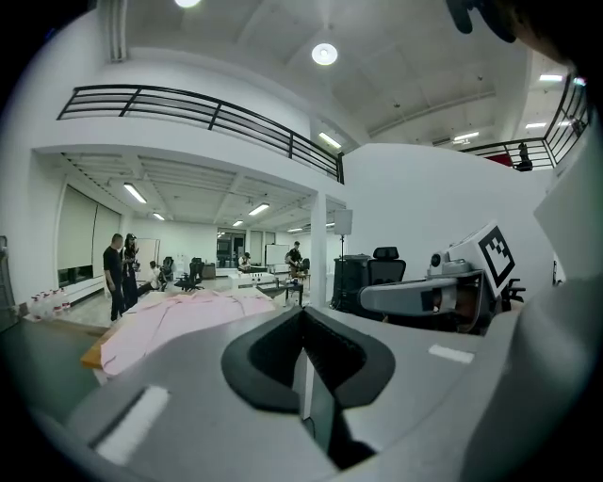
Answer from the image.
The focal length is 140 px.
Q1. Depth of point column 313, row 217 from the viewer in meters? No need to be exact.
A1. 2.9

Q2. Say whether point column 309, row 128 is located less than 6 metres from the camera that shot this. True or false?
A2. true

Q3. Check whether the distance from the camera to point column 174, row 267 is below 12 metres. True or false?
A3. true

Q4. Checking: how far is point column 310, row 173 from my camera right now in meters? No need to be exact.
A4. 2.7

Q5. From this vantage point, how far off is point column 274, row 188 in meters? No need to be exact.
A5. 3.3

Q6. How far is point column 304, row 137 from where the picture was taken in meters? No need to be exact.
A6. 2.8

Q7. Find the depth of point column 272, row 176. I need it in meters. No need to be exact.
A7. 2.2

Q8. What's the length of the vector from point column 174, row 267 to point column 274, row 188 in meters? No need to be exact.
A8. 5.7

